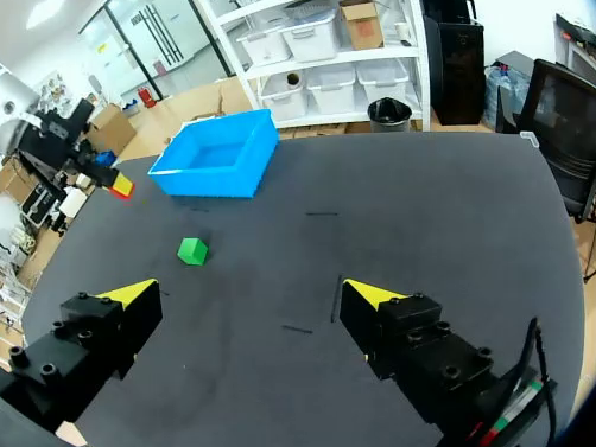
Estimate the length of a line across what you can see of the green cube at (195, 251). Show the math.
Real size ≈ 4.5 cm
Edges: (177, 251), (207, 251)
Apparent size = 207 − 177 = 30 px
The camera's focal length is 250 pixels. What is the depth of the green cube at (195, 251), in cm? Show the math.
Distance from the camera = focal length × real size / apparent size = 250 × 4.5 / 30 = 37.5 cm
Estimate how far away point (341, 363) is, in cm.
20.3
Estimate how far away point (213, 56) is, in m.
3.28
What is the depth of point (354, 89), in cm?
140.1
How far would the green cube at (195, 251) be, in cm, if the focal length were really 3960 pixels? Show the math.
Distance from the camera = focal length × real size / apparent size = 3960 × 4.5 / 30 = 594.0 cm
